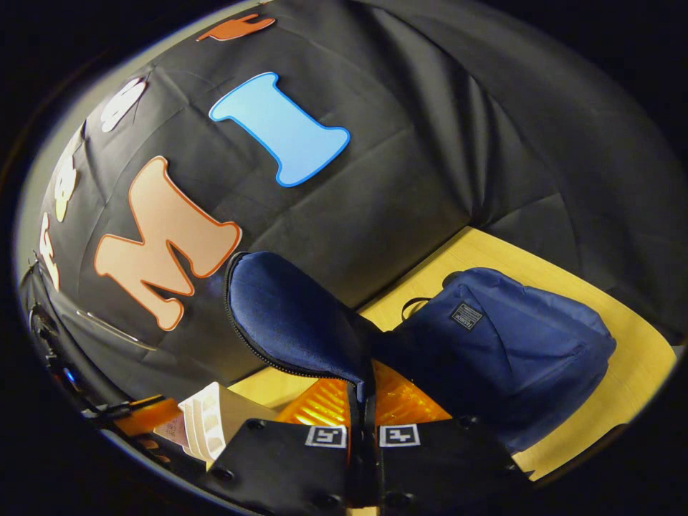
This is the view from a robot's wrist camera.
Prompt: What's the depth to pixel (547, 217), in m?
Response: around 0.388 m

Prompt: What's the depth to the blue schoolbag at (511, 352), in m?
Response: around 0.185 m

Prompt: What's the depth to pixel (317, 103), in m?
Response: around 0.317 m

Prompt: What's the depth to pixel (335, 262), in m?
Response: around 0.434 m

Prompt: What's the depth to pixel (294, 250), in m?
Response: around 0.408 m

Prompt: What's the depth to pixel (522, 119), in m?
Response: around 0.282 m

